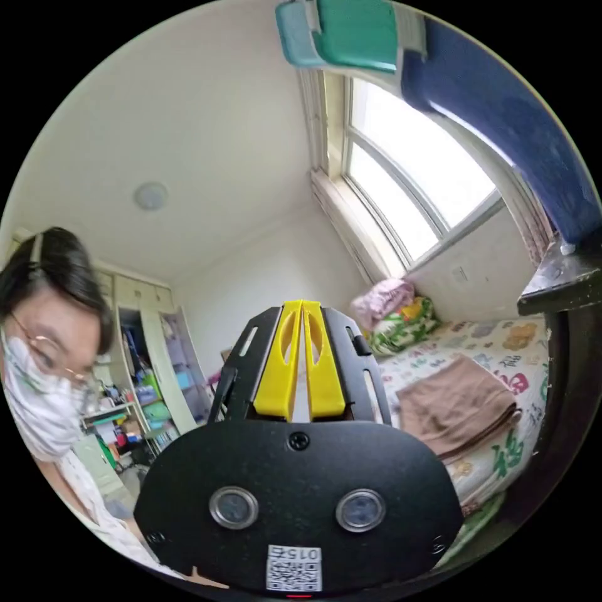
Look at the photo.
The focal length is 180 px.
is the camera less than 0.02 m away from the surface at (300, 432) Nope
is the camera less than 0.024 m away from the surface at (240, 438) Nope
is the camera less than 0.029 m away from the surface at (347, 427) Nope
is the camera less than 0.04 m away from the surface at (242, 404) Nope
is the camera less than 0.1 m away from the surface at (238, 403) Yep
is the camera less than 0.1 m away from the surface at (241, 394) Yep
